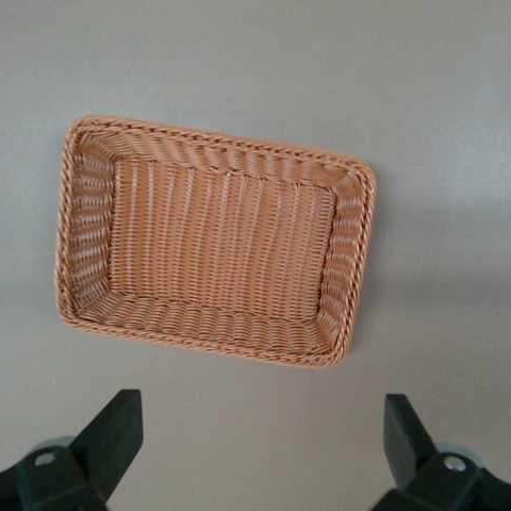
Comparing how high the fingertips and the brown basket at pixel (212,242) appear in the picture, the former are lower.
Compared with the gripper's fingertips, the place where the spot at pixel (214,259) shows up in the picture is higher.
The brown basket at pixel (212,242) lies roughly 0.378 m from the fingertips.
